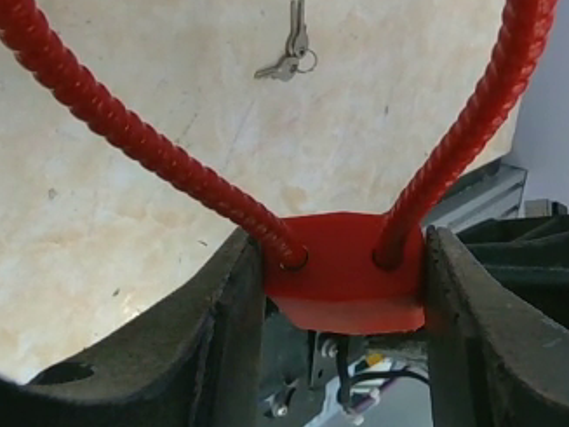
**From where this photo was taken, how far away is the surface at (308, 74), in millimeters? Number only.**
391

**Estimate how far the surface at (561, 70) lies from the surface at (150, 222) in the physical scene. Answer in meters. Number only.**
0.530

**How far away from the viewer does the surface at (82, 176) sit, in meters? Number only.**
0.293

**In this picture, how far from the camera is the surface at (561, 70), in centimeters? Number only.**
69.1

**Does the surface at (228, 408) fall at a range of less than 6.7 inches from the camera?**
yes

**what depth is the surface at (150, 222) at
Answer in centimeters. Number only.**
33.3

